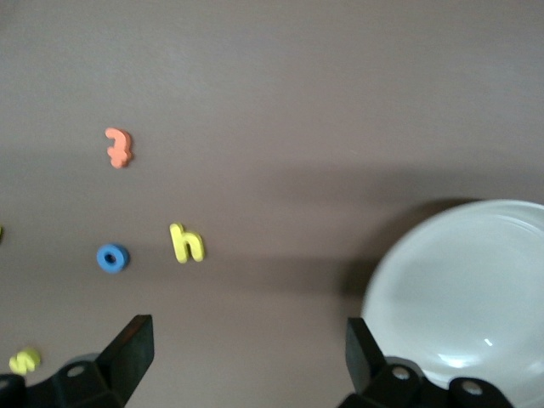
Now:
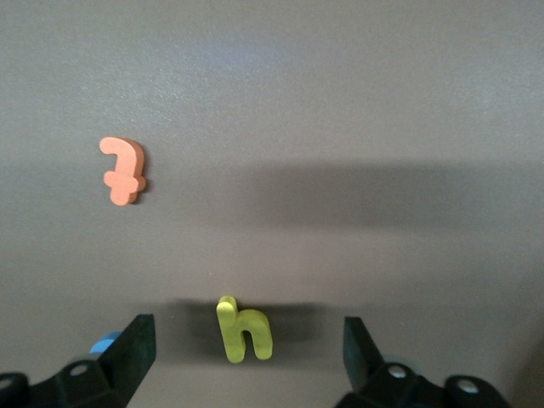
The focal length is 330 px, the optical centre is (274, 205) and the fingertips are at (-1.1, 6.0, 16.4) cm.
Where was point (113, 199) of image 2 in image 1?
[112, 163]
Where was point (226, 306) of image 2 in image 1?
[176, 228]
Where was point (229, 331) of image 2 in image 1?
[177, 243]
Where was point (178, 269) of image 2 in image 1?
[149, 207]
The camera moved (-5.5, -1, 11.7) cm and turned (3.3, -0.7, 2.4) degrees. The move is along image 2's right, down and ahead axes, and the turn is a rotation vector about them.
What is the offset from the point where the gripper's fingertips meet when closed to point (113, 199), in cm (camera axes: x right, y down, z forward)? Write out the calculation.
In image 1: (112, 163)
Lens distortion: small
With the camera's turn undone = (112, 163) rotated by (-3.3, 0.7, -2.4) degrees = (117, 189)
Parallax in y = 189 - 199 = -10 px
Pixels from centre = 189 - 205 = -16 px
Depth = (focal length · move down - pixels from centre · move ahead) / parallax = (330 · (-1) - (-16) · 11.7) / (-10) = (-330 - (-187.2)) / (-10) = -142.8 / (-10) = 14.3 cm
Right of the camera = (x - centre x) · depth / focal length = (113 - 274) · 14.3 / 330 = -7.0 cm
Down from the camera = (y - centre y) · depth / focal length = (199 - 205) · 14.3 / 330 = -0.3 cm
Offset = (right, down, depth) - fingertips = (-7.0, -0.3, 14.3) - (-1.1, 6.0, 16.4) = (-5.9, -6.3, -2.1) cm
Would the fingertips close on that exact spot? no
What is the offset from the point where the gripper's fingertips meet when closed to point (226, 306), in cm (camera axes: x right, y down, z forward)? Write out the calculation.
In image 1: (176, 228)
Lens distortion: small
With the camera's turn undone = (176, 228) rotated by (-3.3, 0.7, -2.4) degrees = (181, 251)
Parallax in y = 251 - 306 = -55 px
Pixels from centre = 251 - 205 = 46 px
Depth = (focal length · move down - pixels from centre · move ahead) / parallax = (330 · (-1) - 46 · 11.7) / (-55) = (-330 - 538.2) / (-55) = -868.2 / (-55) = 15.8 cm
Right of the camera = (x - centre x) · depth / focal length = (226 - 274) · 15.8 / 330 = -2.3 cm
Down from the camera = (y - centre y) · depth / focal length = (306 - 205) · 15.8 / 330 = 4.8 cm
Offset = (right, down, depth) - fingertips = (-2.3, 4.8, 15.8) - (-1.1, 6.0, 16.4) = (-1.2, -1.2, -0.6) cm
Would the fingertips close on that exact spot? maybe
